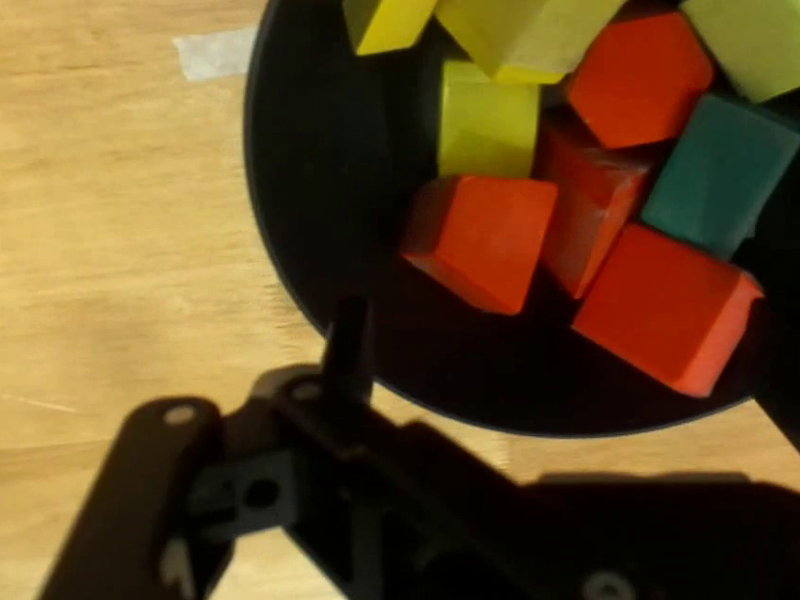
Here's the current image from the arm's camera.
Q: Can u tell how long the green block at (721, 170) is
No need to be exact.
A: 0.04 metres
Q: how wide would u say the green block at (721, 170) is
No need to be exact.
A: 0.03 metres
Q: Kindly provide the distance between the yellow block at (488, 123) and the green block at (721, 170). No need to be exact.
A: 0.07 metres
